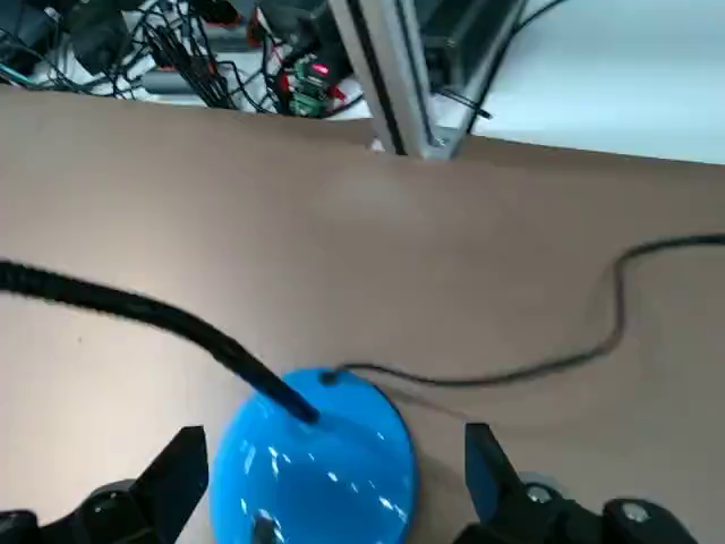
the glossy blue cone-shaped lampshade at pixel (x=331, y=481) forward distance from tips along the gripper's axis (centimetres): 9.7
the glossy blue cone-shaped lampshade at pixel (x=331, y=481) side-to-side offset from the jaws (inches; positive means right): -0.4
